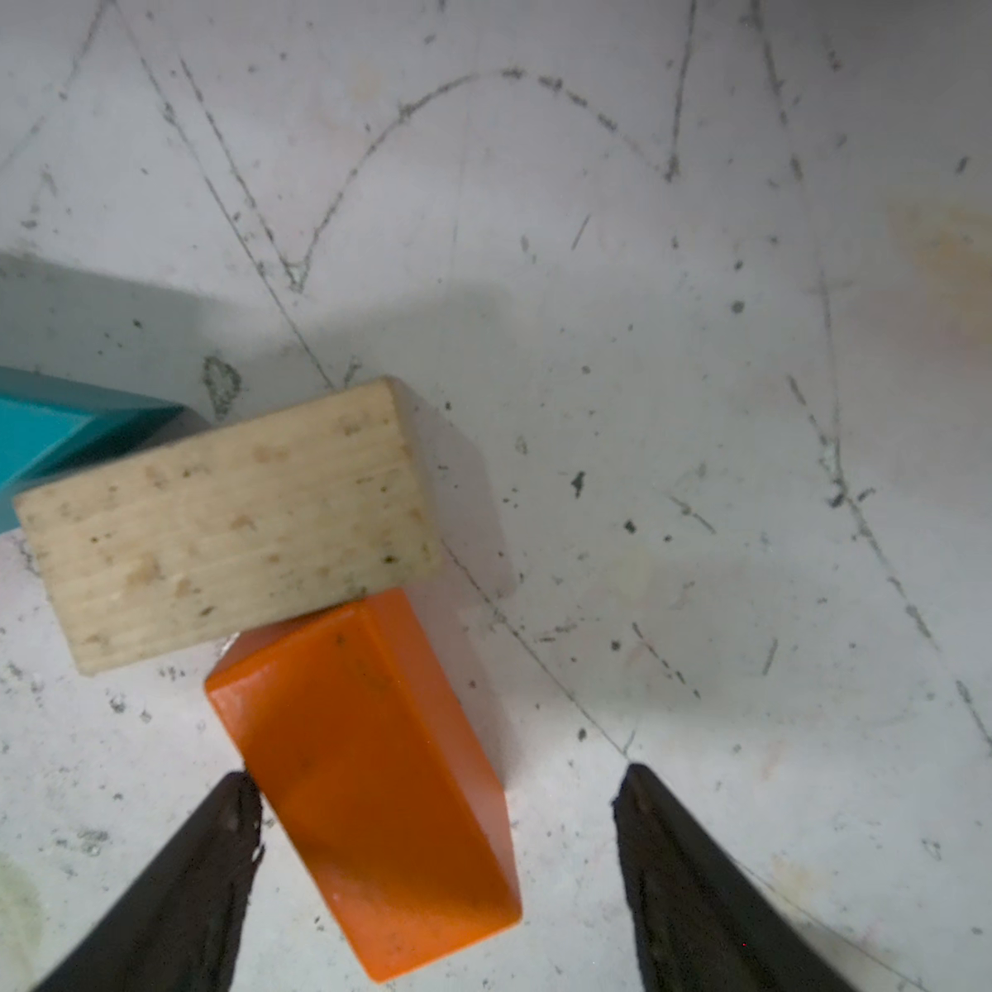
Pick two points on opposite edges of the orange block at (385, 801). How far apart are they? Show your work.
Actual size ≈ 6.1 cm
Opposite edges: (294, 620), (460, 950)
Apparent size = sqrt((460 - 294)^2 + (950 - 620)^2) = 369 px
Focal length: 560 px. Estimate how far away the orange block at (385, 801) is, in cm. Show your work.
Distance = focal length * actual size / apparent size = 560 * 6.1 / 369 = 9.3 cm
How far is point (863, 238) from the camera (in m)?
0.104
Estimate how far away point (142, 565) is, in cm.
8.5
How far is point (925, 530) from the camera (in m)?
0.113
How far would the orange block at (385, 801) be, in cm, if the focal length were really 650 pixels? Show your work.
Distance = focal length * actual size / apparent size = 650 * 6.1 / 369 = 10.7 cm
